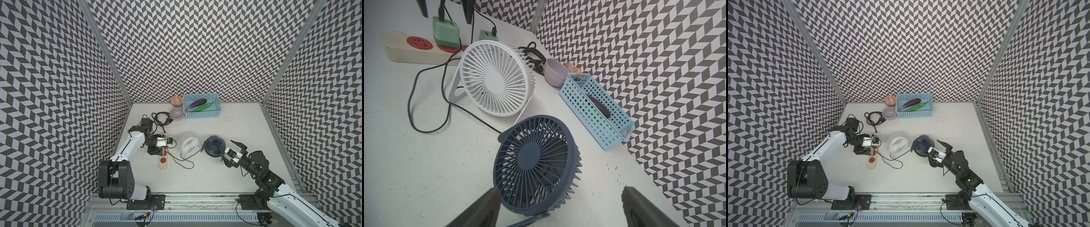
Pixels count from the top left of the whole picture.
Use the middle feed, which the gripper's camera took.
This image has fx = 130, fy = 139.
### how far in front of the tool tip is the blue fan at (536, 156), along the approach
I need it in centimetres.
About 6.9 centimetres

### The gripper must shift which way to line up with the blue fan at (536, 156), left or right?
Left

